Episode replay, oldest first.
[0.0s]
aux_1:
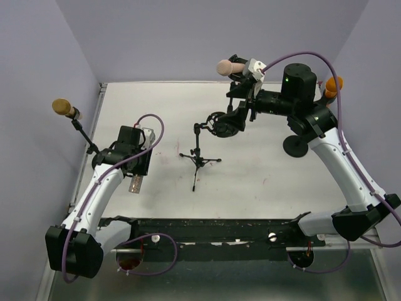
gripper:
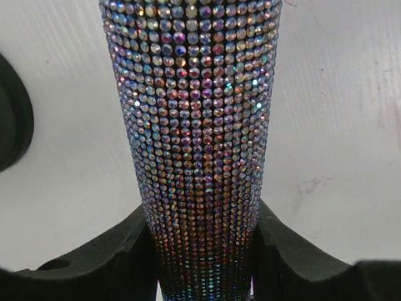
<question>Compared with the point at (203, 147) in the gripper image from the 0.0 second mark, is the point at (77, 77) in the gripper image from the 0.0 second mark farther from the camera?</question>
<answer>Yes</answer>
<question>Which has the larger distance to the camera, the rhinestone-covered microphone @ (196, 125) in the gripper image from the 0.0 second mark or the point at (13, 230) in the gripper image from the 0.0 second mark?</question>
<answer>The point at (13, 230) in the gripper image from the 0.0 second mark</answer>
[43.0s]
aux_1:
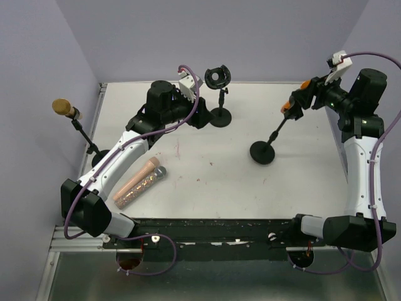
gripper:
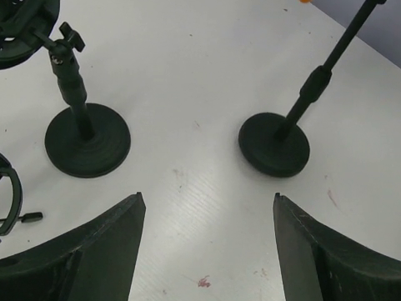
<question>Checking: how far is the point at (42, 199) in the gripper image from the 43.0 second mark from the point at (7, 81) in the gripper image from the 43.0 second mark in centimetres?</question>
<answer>18.8 cm</answer>
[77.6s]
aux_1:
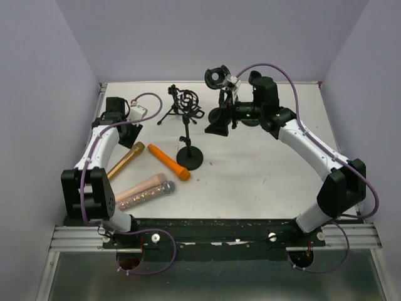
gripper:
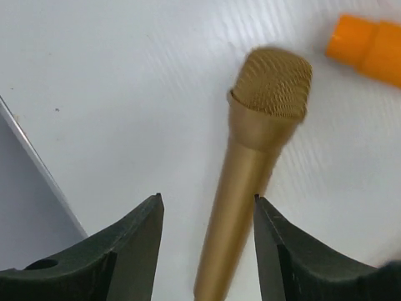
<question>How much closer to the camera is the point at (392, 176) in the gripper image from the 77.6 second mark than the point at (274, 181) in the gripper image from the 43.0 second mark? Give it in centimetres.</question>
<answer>26.5 cm</answer>
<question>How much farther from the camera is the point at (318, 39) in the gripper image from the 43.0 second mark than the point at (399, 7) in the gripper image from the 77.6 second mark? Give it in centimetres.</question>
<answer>44.8 cm</answer>
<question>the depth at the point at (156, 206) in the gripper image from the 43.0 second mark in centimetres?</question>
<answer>43.8 cm</answer>
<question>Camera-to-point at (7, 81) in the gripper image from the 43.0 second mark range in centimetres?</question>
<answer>48.4 cm</answer>
